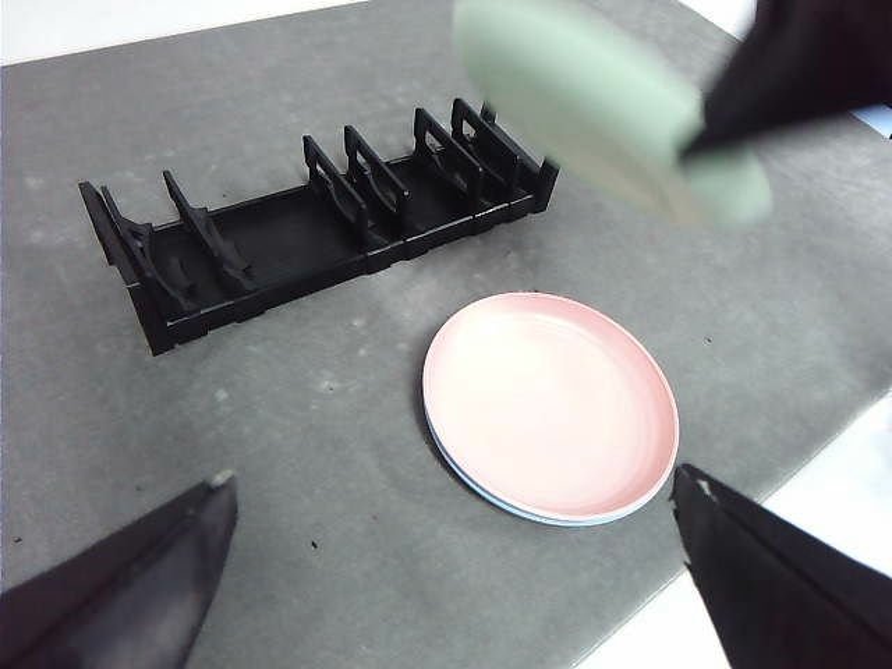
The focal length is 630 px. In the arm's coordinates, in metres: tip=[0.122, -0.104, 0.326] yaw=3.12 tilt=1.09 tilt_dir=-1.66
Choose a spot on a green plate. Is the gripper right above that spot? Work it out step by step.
Green plate: at (601, 105)
Spot straight below the gripper: below the image
Gap right in the image: about 0.067 m
Gap up in the image: about 0.201 m
Image right, in the arm's axes = (cos(yaw), sin(yaw)) = (cos(3.12), sin(3.12)) = (-1.000, 0.022)
Image up, in the arm's axes = (-sin(yaw), cos(yaw)) = (-0.022, -1.000)
Move = gap right * image right + gap up * image up = 0.067 * (-1.000, 0.022) + 0.201 * (-0.022, -1.000) = (-0.071, -0.200) m
Goal = tip + move = (0.122, -0.104) + (-0.071, -0.200) = (0.051, -0.304) m
Distance to move = sqrt((-0.071)^2 + (-0.200)^2) = 0.212 m
Lined up (within 0.02 m)? 0.212 >= 0.02, so no
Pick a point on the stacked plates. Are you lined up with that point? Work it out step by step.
Stacked plates: at (551, 403)
Spot straight below the gripper: below the image
Gap right in the image: about 0.111 m
Gap up in the image: about 0.235 m
Image right, in the arm's axes = (cos(yaw), sin(yaw)) = (cos(3.12), sin(3.12)) = (-1.000, 0.022)
Image up, in the arm's axes = (-sin(yaw), cos(yaw)) = (-0.022, -1.000)
Move = gap right * image right + gap up * image up = 0.111 * (-1.000, 0.022) + 0.235 * (-0.022, -1.000) = (-0.116, -0.233) m
Goal = tip + move = (0.122, -0.104) + (-0.116, -0.233) = (0.006, -0.337) m
Distance to move = sqrt((-0.116)^2 + (-0.233)^2) = 0.260 m
Lined up (within 0.02 m)? 0.260 >= 0.02, so no
